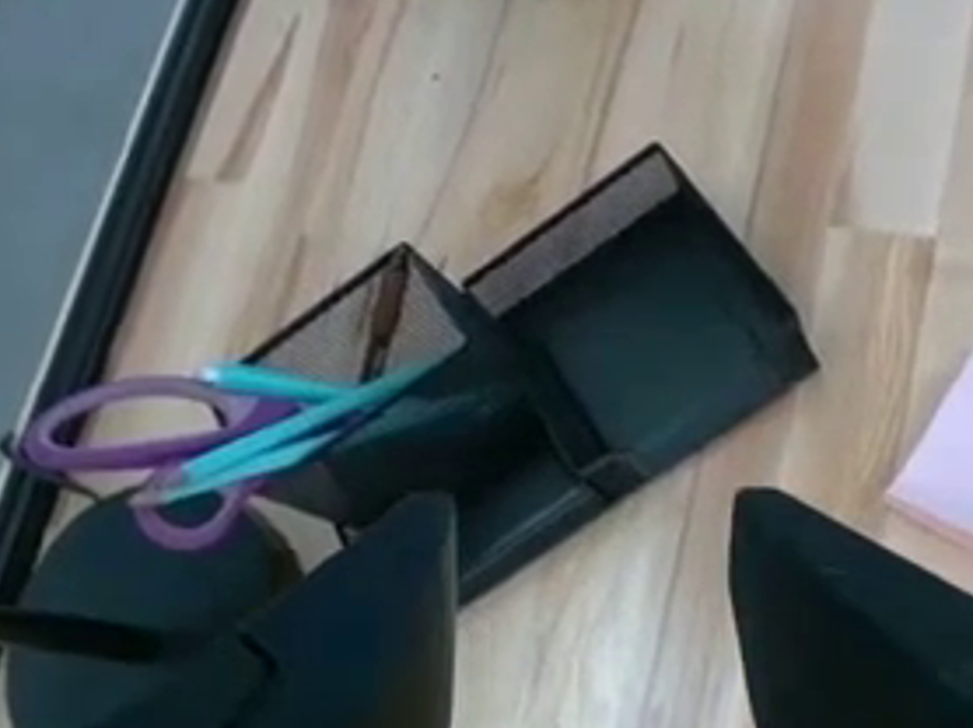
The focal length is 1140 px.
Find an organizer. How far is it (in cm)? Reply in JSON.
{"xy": [617, 337], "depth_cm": 50.0}
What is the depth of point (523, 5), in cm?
58.3
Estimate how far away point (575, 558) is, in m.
0.48
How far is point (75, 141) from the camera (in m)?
1.88
